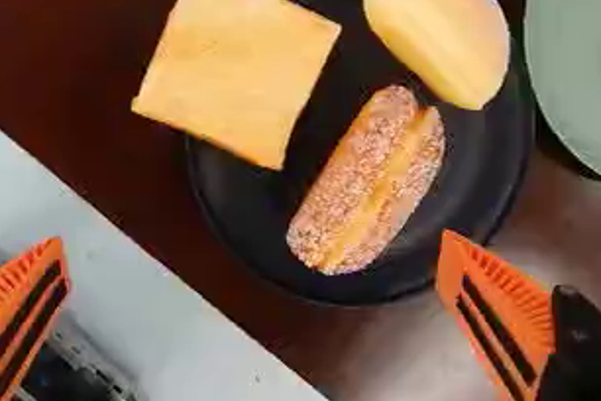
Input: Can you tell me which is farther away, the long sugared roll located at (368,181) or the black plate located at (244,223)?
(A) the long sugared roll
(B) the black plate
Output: (B)
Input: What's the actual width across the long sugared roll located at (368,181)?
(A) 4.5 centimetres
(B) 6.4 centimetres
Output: (B)
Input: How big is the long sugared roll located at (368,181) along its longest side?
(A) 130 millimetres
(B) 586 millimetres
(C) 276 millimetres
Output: (A)
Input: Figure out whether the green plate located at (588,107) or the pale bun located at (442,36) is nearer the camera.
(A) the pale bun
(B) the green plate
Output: (A)
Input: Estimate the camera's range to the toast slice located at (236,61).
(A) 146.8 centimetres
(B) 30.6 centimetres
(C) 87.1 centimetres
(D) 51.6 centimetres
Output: (B)
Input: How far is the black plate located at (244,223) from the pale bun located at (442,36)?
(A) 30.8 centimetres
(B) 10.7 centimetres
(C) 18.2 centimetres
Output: (C)
